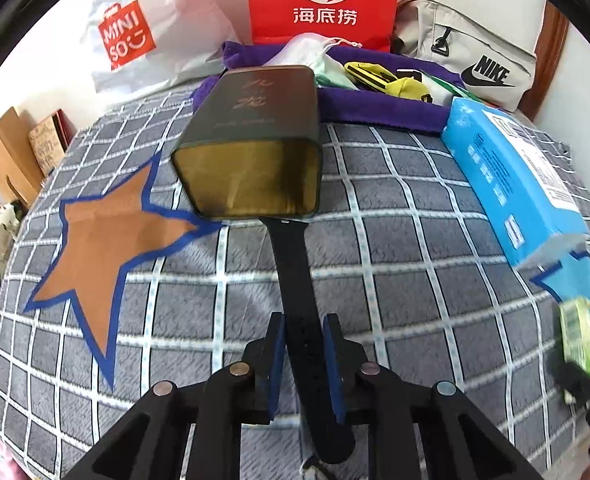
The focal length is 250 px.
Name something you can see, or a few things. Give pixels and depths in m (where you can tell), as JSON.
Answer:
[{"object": "white Miniso bag", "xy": [128, 36]}, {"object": "grey checked bedspread", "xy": [388, 260], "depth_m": 0.142}, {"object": "black strap", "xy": [293, 260], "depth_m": 0.142}, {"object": "dark tin", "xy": [251, 146], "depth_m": 0.113}, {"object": "purple cloth", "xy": [368, 105], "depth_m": 0.202}, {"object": "red paper bag", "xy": [323, 8]}]

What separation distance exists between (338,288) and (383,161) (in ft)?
0.40

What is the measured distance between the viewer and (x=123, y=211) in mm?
167

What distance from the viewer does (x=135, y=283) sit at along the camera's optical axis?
13.3 centimetres

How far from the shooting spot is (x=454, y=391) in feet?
0.18

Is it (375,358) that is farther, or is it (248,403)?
(375,358)

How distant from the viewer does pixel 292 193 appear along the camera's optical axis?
0.466ft

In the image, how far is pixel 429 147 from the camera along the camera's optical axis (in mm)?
208

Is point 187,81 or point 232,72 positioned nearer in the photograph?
point 232,72

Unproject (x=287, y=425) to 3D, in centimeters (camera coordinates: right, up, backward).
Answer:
(-0.4, -8.6, -9.4)

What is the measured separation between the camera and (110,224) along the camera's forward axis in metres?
0.16

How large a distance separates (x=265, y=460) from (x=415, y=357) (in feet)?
0.30

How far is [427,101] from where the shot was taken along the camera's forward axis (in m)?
0.23

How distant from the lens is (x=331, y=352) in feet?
0.28

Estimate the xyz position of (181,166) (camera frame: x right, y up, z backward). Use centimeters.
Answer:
(-6.1, 4.0, -12.1)

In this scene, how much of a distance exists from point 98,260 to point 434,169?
0.28 m

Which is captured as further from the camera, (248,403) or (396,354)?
(396,354)

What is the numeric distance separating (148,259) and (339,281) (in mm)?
121
